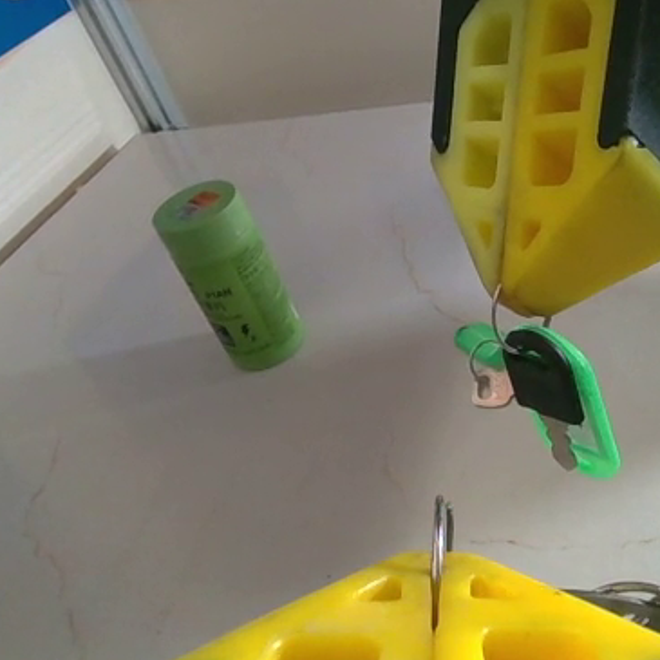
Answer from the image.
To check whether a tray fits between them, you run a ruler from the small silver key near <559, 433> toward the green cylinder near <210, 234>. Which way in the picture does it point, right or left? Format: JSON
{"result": "left"}
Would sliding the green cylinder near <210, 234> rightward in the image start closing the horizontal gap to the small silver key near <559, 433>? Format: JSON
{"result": "yes"}
